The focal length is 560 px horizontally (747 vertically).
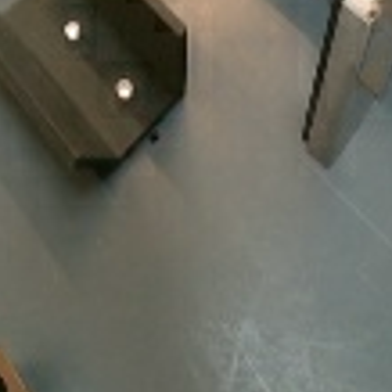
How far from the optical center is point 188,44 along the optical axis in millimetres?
370

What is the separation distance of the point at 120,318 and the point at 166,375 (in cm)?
3.4

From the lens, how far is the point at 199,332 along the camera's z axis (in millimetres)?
303

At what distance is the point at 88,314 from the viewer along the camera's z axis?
304 millimetres

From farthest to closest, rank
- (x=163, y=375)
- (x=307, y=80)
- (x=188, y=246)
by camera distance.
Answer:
(x=307, y=80) > (x=188, y=246) > (x=163, y=375)

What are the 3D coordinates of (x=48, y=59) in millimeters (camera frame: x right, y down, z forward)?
(-95, -66, 354)

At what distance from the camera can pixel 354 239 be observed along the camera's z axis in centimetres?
32.5

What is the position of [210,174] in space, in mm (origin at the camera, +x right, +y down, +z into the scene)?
(8, -10, 336)

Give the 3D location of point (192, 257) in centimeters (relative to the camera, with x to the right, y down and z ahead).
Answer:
(-0.2, 2.5, 31.8)

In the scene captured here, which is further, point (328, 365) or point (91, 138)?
point (91, 138)

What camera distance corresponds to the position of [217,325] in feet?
0.999

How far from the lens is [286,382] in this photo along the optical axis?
0.296 metres

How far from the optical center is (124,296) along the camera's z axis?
12.13 inches

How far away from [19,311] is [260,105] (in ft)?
0.557

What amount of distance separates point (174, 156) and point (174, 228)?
0.117 feet

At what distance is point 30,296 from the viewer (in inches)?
12.05

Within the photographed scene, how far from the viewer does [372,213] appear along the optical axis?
33.0 centimetres

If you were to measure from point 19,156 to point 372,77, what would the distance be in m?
0.262

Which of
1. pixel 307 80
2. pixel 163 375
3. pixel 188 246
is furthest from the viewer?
pixel 307 80

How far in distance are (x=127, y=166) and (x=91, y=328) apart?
75 millimetres

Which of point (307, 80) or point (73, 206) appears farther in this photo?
point (307, 80)

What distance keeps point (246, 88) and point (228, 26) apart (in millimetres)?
39

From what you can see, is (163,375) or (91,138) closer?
(163,375)
